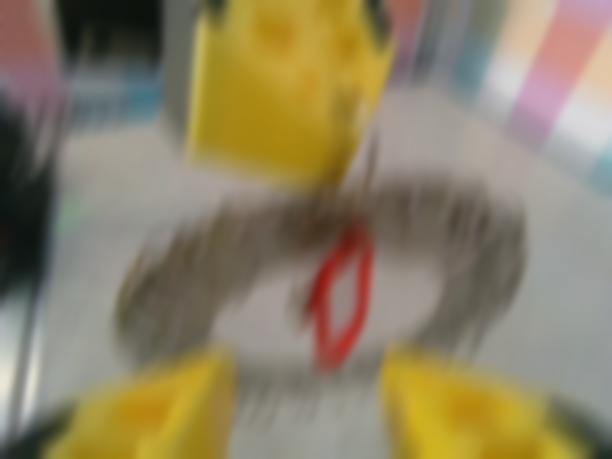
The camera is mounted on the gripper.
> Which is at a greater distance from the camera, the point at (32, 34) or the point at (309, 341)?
point at (32, 34)
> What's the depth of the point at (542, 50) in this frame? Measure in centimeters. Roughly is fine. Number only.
61
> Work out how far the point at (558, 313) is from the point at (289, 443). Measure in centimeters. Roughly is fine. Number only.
29
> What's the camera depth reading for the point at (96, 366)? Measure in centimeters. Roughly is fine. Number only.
31
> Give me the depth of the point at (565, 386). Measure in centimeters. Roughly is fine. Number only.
31
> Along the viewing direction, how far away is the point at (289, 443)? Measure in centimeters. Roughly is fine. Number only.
28
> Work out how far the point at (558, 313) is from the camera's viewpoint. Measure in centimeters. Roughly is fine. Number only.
36
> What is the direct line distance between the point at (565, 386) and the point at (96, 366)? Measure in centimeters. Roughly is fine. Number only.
39
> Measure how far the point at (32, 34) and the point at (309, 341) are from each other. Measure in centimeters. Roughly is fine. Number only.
62
